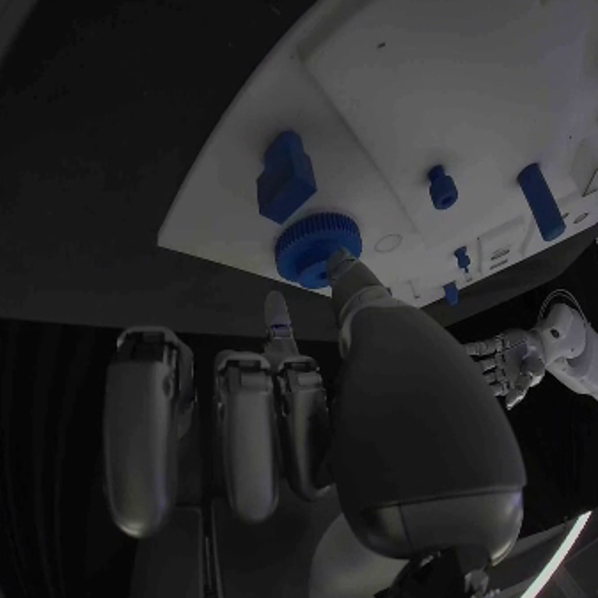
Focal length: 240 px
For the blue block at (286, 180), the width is 24mm.
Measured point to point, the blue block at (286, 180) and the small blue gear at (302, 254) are 68mm apart.
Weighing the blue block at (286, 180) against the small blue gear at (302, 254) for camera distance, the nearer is the blue block.
